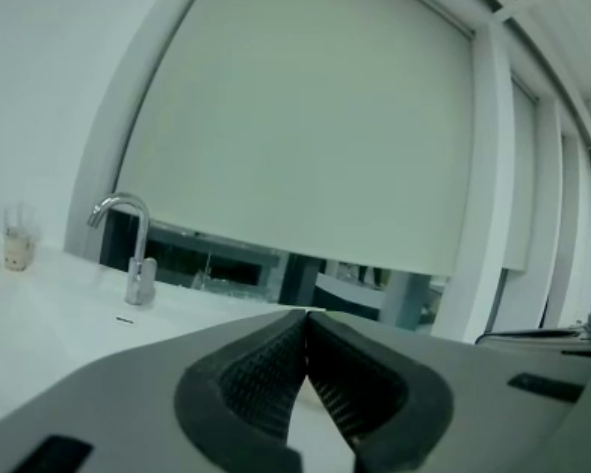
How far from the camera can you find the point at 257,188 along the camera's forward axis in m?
0.751

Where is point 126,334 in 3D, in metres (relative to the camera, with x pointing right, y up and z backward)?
(-0.367, -0.226, -0.429)

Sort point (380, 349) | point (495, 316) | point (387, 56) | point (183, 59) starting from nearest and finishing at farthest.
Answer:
point (380, 349), point (183, 59), point (387, 56), point (495, 316)

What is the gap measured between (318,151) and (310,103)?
0.620ft

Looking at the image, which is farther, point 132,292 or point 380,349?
point 132,292

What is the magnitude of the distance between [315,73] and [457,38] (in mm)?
1120

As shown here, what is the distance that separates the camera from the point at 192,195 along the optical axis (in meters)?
0.704

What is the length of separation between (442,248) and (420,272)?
0.174m

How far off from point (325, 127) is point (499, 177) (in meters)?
0.945

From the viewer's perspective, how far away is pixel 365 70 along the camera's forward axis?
77.9 centimetres

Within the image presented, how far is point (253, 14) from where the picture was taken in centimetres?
63.0

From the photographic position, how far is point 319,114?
0.762 metres

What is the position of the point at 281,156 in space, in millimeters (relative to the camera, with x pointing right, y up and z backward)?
(-49, 277, -754)

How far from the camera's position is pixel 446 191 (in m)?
0.977

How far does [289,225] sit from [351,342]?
0.728 m

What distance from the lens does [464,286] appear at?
99.8 centimetres

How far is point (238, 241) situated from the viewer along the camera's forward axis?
76.7 cm

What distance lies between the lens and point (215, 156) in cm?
70.1

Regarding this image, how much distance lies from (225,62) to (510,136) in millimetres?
1486

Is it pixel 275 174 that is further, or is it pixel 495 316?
pixel 495 316

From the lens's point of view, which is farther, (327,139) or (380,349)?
(327,139)

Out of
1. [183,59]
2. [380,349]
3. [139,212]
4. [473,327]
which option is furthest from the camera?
[473,327]

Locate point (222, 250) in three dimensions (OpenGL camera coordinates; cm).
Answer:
(-42.6, -8.6, -132.3)
